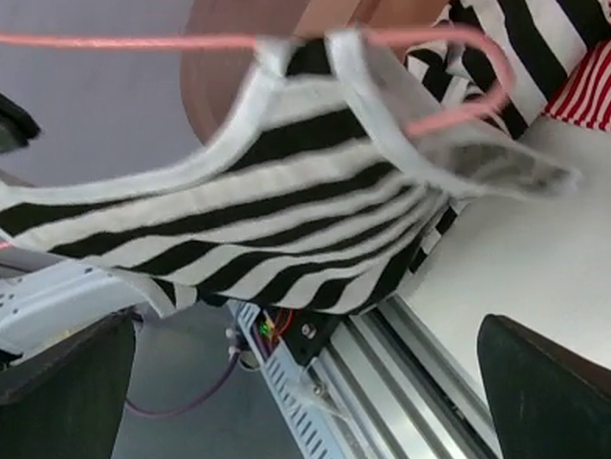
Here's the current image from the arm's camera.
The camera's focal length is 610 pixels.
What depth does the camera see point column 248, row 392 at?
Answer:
62.9 cm.
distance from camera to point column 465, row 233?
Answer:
46.3 cm.
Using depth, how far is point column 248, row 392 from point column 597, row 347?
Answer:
37.1 cm.
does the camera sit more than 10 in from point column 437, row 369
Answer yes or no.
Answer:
Yes.
